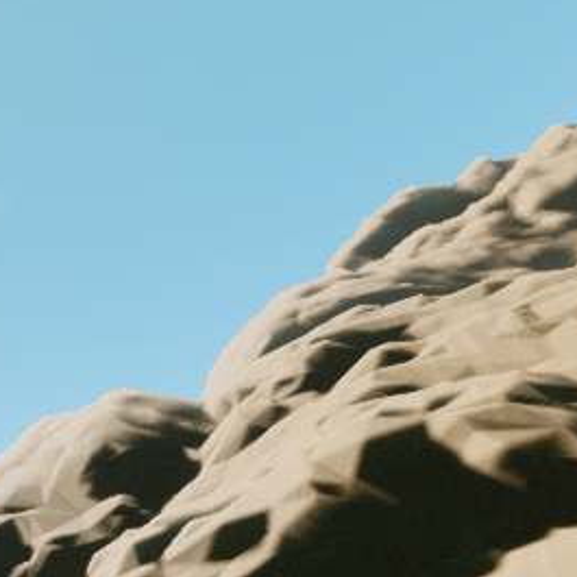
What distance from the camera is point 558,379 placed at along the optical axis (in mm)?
11533

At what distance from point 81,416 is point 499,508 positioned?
17.5 m

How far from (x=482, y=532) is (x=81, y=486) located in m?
13.9

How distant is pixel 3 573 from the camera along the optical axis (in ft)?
57.5

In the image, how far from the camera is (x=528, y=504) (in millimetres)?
8532

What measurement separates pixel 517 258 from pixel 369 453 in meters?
66.2

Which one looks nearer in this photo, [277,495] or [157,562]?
[277,495]

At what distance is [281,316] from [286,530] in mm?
59046

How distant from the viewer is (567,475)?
8.48m

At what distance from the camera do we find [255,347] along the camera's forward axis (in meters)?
66.9

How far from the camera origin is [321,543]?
9.63 m

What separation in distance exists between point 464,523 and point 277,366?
11258 millimetres

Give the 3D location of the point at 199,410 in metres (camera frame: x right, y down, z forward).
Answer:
(-2.75, 4.01, 22.40)

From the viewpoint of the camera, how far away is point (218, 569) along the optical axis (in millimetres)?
10296

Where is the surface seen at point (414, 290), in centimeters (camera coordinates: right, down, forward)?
(1222, 49, 6532)

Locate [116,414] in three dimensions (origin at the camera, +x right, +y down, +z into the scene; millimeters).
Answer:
(-5332, 4112, 22426)

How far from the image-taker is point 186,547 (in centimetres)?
1102

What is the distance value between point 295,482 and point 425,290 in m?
56.7

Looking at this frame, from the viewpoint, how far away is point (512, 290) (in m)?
16.6
